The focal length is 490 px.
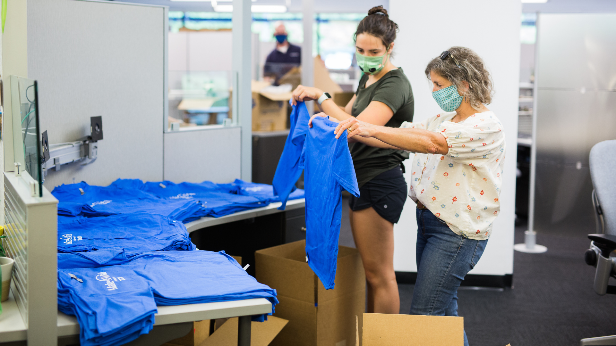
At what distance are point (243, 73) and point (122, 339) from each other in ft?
6.38

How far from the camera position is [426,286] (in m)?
1.53

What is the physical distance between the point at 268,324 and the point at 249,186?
783 millimetres

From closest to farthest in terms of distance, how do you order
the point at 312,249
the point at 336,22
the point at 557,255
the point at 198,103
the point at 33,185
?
the point at 33,185 < the point at 312,249 < the point at 198,103 < the point at 557,255 < the point at 336,22

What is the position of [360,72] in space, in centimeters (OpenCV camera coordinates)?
(73, -139, 683)

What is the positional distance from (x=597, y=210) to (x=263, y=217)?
1529 millimetres

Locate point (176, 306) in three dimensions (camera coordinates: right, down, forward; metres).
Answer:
(-0.30, 0.31, 1.13)

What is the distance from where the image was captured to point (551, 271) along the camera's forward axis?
3.54 meters

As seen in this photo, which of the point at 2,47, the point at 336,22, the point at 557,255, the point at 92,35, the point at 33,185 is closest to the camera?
the point at 33,185

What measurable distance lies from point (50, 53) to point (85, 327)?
54.4 inches

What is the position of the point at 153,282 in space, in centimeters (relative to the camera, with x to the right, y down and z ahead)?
(-38, 27, 120)

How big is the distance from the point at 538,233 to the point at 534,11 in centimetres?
640

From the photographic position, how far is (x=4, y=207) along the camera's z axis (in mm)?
1378

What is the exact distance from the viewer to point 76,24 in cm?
205

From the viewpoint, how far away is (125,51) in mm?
2230

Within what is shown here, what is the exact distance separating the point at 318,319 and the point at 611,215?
137cm

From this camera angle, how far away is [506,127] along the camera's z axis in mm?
2953

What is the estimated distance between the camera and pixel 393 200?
1.78 meters

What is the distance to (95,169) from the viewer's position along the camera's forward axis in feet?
7.13

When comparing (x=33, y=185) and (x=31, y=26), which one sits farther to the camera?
(x=31, y=26)

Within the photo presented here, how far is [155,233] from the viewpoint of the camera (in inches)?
62.2

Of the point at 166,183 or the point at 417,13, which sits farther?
the point at 417,13

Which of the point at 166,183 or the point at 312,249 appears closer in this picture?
the point at 312,249
